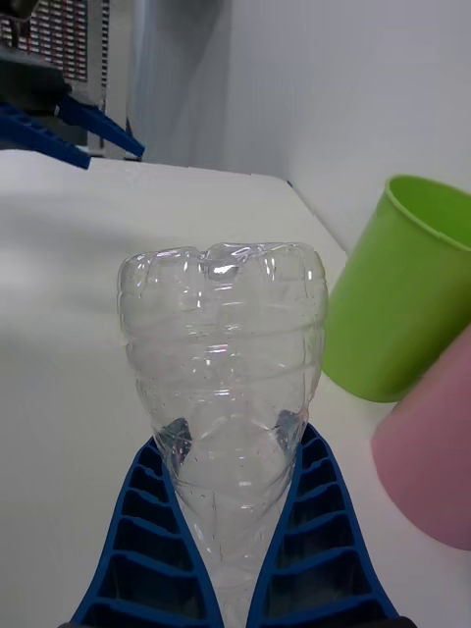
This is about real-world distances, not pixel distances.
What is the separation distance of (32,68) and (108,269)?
0.798ft

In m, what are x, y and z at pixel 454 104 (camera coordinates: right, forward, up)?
(0.311, 0.530, 0.296)

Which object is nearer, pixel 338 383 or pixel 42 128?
pixel 42 128

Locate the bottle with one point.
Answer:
(223, 352)

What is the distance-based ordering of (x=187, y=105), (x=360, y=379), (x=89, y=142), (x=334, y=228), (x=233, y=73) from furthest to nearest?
(x=89, y=142), (x=187, y=105), (x=233, y=73), (x=334, y=228), (x=360, y=379)

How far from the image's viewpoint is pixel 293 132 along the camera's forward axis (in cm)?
89.7

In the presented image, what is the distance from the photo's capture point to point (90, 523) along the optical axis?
1.000 feet

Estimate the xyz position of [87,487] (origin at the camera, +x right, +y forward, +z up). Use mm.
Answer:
(-122, 324, -144)

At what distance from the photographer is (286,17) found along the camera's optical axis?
2.954 ft

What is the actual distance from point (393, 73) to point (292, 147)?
30.5 centimetres

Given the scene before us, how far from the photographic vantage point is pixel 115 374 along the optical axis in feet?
1.348

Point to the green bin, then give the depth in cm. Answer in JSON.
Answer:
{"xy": [408, 285], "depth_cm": 36.6}

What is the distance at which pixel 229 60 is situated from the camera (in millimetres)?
1206

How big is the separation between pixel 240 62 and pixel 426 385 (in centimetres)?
113.4

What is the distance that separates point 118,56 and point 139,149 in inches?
45.99

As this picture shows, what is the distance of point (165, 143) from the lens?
1955mm

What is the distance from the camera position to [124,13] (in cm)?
121.8

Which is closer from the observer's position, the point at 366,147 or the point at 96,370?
the point at 96,370

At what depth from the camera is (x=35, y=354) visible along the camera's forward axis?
0.404 meters
